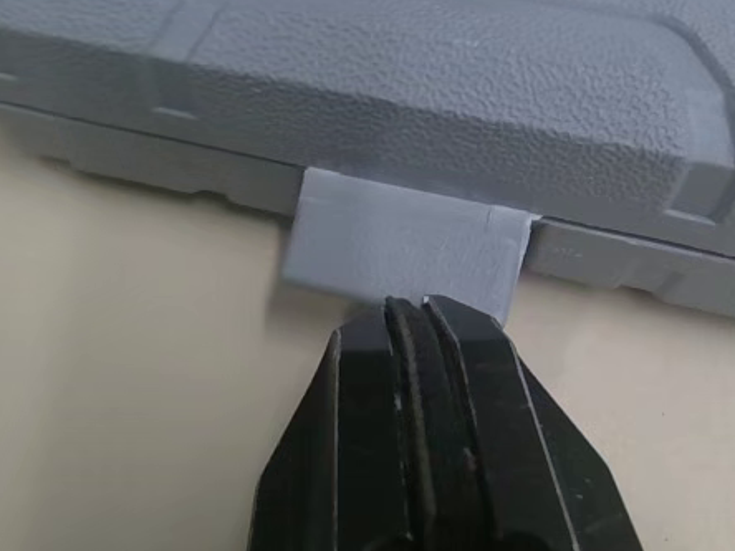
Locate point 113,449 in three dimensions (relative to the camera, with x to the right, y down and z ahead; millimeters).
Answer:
(-40, 28, 104)

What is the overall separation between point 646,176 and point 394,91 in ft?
0.122

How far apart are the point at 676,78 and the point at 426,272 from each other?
1.79 inches

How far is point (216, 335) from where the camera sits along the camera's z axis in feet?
0.376

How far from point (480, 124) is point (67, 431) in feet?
0.267

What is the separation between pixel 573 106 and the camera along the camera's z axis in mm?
89

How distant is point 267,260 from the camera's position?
0.123 meters

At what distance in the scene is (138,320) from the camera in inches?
4.58

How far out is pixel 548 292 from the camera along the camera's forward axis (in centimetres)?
11.7

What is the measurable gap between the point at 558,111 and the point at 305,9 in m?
0.042

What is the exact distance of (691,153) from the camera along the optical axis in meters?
0.085

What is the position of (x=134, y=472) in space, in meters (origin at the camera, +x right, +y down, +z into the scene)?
(-0.036, 0.031, 0.102)

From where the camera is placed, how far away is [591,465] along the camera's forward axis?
0.064m

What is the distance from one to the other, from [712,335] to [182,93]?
0.325 feet

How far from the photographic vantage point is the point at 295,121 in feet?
0.325

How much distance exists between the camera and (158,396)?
109 mm

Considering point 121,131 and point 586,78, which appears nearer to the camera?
point 586,78

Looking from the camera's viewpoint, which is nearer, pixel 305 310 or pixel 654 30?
pixel 654 30

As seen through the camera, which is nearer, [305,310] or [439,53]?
[439,53]

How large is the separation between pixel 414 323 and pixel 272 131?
4.1cm

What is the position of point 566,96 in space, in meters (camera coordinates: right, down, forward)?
(0.028, -0.025, 0.089)
